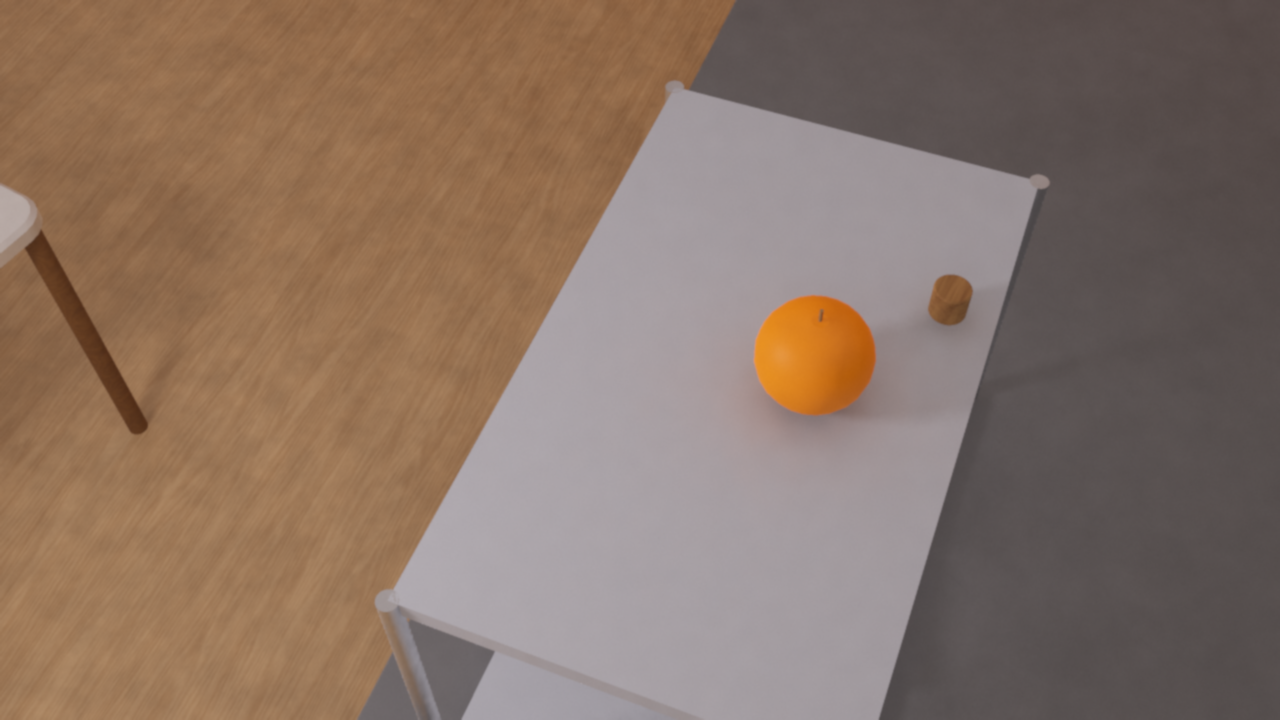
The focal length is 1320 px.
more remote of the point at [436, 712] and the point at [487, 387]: The point at [487, 387].
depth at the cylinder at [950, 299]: 89 centimetres.
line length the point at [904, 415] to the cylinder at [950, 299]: 9 centimetres.
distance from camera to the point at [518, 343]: 206 centimetres.
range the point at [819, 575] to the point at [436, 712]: 30 centimetres.
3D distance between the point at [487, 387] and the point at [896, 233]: 114 centimetres.
